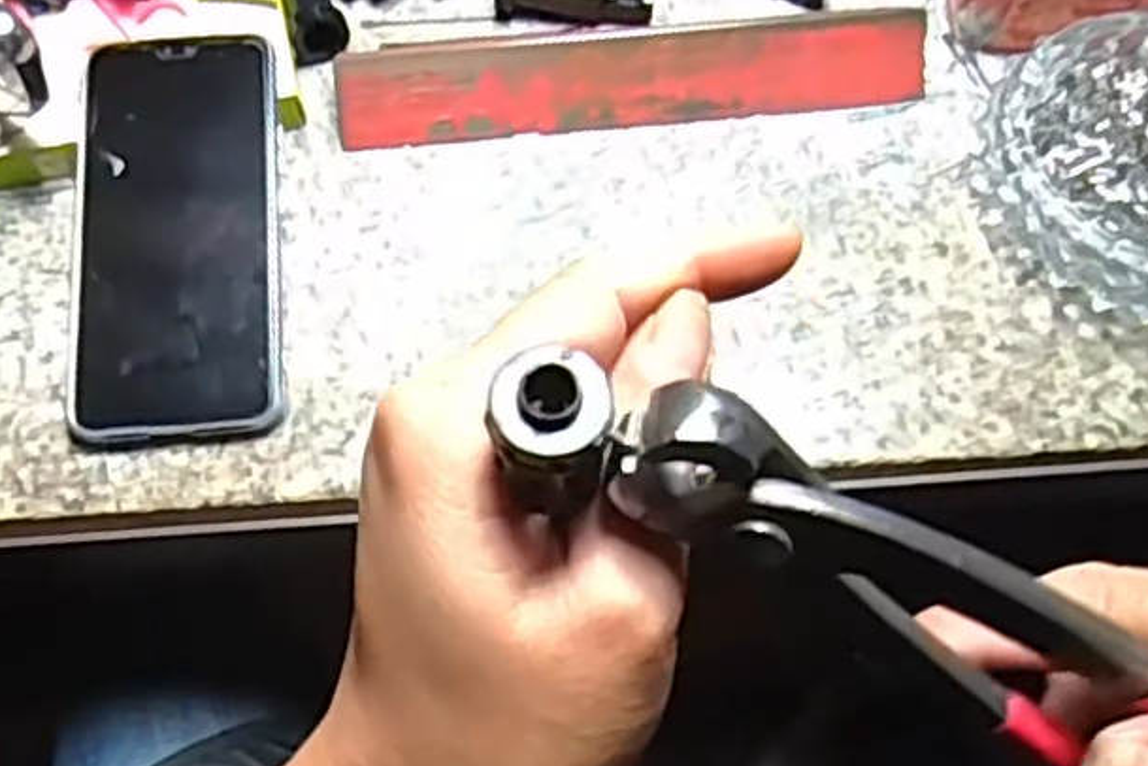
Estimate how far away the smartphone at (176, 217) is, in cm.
42.1
